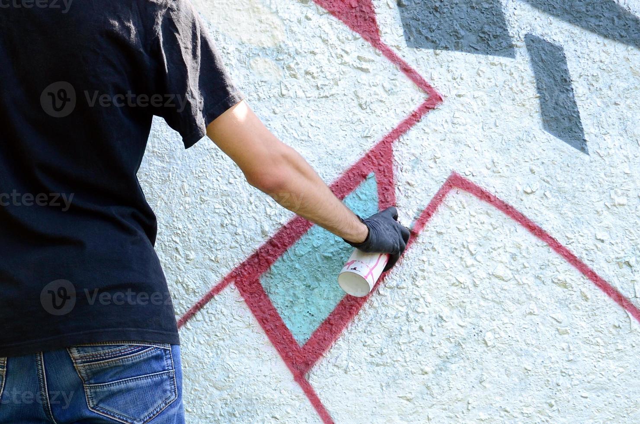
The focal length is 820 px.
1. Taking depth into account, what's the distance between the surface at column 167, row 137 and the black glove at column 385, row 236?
0.51 m
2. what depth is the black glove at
1.46 m
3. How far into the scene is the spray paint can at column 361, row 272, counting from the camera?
1.48 m
